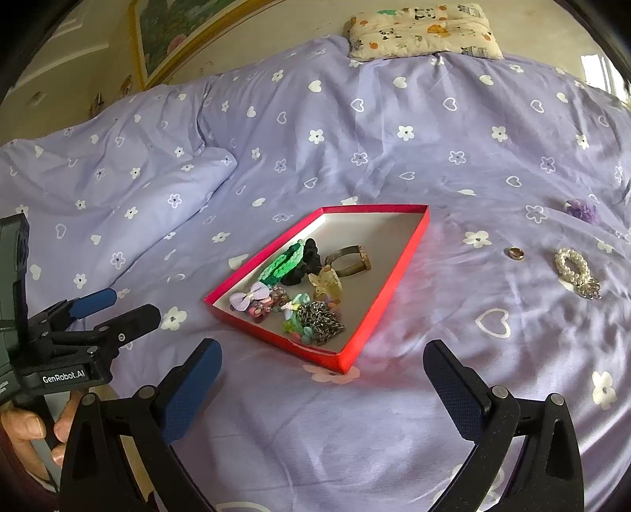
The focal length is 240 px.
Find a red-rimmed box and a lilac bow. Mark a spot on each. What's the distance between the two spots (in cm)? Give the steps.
Red-rimmed box: pixel (391, 232), depth ≈ 34.8 cm
Lilac bow: pixel (239, 301), depth ≈ 25.9 cm
Difference across the image ≈ 21.5 cm
Depth difference = 34.8 - 25.9 = 8.9 cm
Distance = √(difference across the image² + depth difference²) = √(21.5² + 8.9²) = 23.3 cm
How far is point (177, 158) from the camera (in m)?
0.771
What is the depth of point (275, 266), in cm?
31.8
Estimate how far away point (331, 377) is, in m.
0.166
